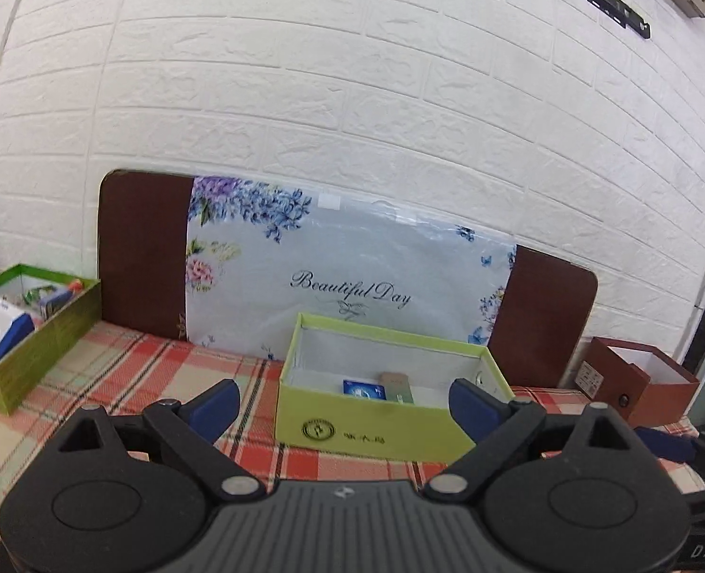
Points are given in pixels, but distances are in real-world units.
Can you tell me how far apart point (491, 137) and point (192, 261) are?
1.561 feet

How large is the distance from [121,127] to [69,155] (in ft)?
0.383

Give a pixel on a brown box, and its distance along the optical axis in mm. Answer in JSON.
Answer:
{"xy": [634, 383], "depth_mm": 457}

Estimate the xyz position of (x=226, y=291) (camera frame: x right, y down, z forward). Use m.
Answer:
(-0.181, 0.007, 0.489)

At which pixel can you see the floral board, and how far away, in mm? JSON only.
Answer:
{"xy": [348, 279], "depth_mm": 498}

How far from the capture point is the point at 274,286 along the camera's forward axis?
49.3cm

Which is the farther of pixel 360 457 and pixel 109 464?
pixel 360 457

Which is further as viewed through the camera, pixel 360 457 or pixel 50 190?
pixel 50 190

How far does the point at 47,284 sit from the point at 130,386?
0.280 meters

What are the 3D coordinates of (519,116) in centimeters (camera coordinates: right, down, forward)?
(26.0, -26.4, 45.8)

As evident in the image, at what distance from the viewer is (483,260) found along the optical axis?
0.508 m

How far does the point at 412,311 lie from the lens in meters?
0.522

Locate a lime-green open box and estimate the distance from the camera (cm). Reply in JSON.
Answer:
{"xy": [377, 426], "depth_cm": 35.1}

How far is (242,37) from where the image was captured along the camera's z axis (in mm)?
392

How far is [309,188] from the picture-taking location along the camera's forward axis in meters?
0.475

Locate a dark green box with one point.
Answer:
(33,339)

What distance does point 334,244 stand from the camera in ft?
1.578

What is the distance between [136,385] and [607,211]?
809mm

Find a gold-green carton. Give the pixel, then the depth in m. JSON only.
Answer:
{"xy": [396, 386], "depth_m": 0.478}

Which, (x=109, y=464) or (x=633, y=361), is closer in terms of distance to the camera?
(x=109, y=464)

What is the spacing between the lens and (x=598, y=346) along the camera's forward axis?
22.44 inches

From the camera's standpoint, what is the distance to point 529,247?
530 millimetres

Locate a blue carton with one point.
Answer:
[364,388]
